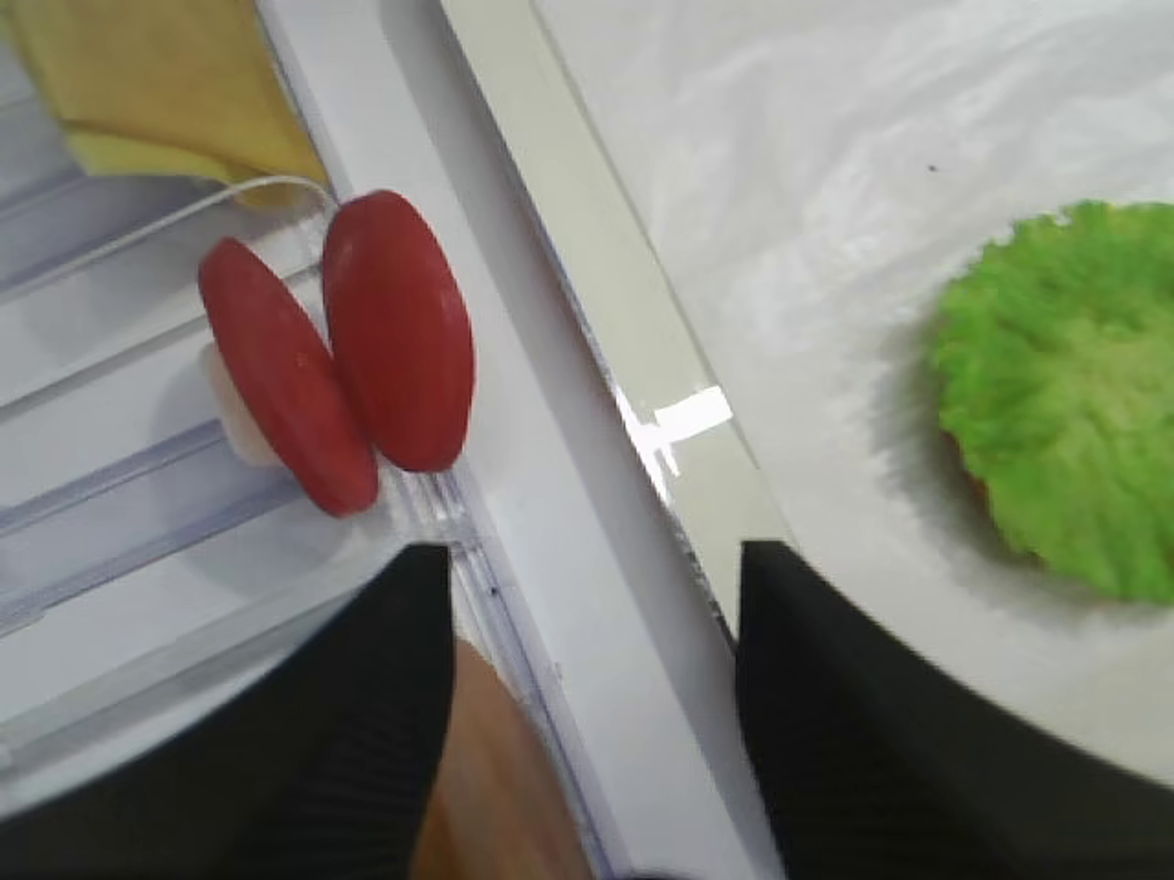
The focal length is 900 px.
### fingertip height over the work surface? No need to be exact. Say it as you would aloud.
Sixteen centimetres

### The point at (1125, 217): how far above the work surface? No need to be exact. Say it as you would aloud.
Two centimetres

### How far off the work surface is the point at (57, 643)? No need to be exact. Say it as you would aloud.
Zero centimetres

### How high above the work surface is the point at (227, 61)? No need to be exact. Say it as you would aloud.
Three centimetres

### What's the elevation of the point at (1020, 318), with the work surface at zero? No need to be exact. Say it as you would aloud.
Two centimetres

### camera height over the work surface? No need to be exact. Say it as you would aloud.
Twenty-nine centimetres

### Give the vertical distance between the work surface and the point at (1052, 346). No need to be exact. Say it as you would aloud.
Two centimetres

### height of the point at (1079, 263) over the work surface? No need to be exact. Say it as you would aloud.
Two centimetres

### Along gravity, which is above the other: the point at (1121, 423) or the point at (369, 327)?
The point at (369, 327)

